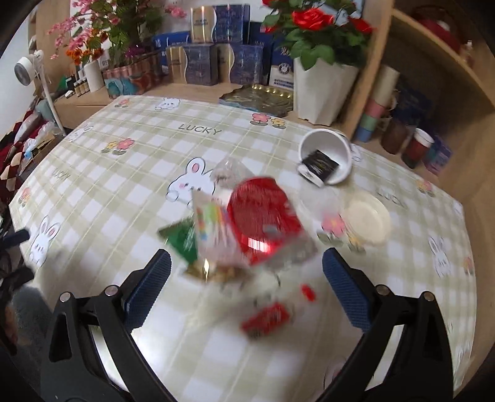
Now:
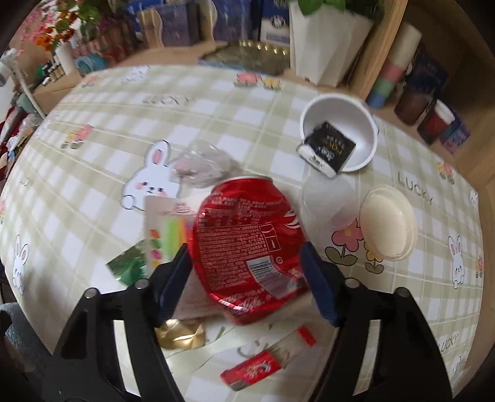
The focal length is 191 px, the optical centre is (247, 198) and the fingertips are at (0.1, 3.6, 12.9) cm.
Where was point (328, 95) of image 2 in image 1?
[319, 129]
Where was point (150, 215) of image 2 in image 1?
[195, 201]
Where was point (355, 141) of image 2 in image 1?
[338, 163]
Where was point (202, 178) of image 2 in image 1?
[231, 182]
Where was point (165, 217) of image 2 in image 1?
[206, 204]
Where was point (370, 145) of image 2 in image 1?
[347, 164]
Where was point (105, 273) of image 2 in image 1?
[147, 244]
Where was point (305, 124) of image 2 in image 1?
[302, 150]
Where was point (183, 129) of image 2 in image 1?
[214, 151]
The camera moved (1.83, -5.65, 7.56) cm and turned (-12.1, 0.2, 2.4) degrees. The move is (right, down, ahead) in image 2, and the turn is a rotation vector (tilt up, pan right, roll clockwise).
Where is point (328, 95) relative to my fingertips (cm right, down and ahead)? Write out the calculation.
In image 1: (319, 129)
Lens distortion: too large to triangulate
Depth by eye ~ 15.2 cm
Right of the camera ~ 7.8 cm
Down from the camera ~ -9.8 cm
Offset = (right, down, depth) - fingertips = (7.8, -9.8, 15.2) - (0.1, 3.6, 12.9) = (7.7, -13.4, 2.3) cm
Would the fingertips close on that exact spot? no
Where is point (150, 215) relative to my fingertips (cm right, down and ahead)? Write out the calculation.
In image 1: (195, 201)
Lens distortion: small
Corrected for the turn = (195, 201) rotated by (12.1, -0.2, -2.4) degrees = (193, 162)
Shift in y = 162 - 215 = -53 px
Pixels from centre = 162 - 198 = -36 px
Depth = (focal length * move down - pixels from centre * move ahead) / shift = (191 * (-5.65) - (-36) * 7.56) / (-53) = (-1079.15 - (-272.16)) / (-53) = -806.99 / (-53) = 15.2 cm
Right of the camera ~ -8.6 cm
Down from the camera ~ 1.5 cm
Offset = (right, down, depth) - fingertips = (-8.6, 1.5, 15.2) - (0.1, 3.6, 12.9) = (-8.7, -2.1, 2.3) cm
Would the fingertips close on that exact spot? no
